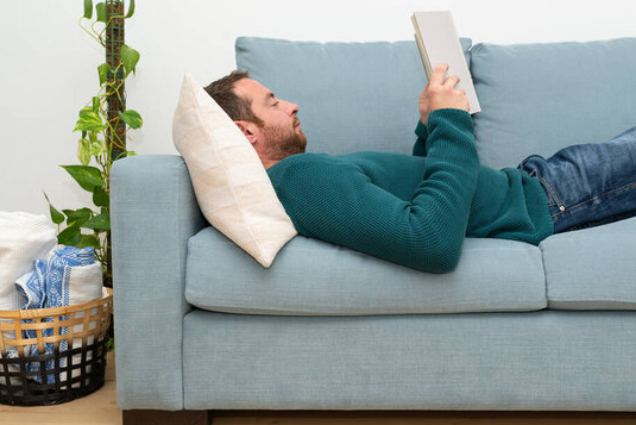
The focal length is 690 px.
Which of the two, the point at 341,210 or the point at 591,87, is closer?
the point at 341,210

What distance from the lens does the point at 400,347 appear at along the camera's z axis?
147cm

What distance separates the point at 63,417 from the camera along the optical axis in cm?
162

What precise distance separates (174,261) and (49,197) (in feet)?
4.53

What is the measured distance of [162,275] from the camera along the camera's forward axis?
4.83 ft

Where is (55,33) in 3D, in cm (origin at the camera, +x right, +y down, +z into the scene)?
(-98, -67, 260)

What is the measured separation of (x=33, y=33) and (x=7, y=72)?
6.9 inches

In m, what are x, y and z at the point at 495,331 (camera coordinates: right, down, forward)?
(0.37, 0.25, 1.45)

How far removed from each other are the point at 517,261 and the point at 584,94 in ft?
2.74

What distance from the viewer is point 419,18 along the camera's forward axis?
1.63 meters

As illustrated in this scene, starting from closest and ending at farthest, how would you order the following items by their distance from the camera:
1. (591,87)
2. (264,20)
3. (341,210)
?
(341,210)
(591,87)
(264,20)

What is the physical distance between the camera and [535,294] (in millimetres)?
1427

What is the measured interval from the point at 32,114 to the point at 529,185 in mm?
1866

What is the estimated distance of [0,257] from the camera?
169 centimetres

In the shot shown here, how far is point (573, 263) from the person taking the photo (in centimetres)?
144

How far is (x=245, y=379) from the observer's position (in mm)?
1483

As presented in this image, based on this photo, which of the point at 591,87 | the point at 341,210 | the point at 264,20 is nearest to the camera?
the point at 341,210

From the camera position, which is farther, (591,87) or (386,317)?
(591,87)

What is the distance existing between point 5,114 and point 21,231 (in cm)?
110

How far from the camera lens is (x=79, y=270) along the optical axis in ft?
5.63

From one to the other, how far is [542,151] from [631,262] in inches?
26.1

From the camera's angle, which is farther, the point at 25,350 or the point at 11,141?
the point at 11,141

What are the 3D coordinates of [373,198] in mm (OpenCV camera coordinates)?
(114, -29, 1420)
